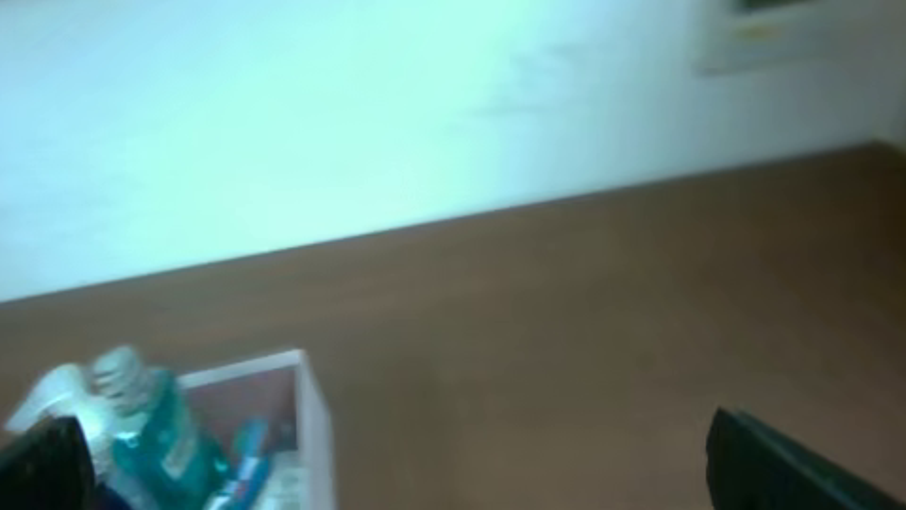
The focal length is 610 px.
### how far left right up down to get on the bottle at (165, 452)
(in centimeters)
left: 16 centimetres; down: 26 centimetres

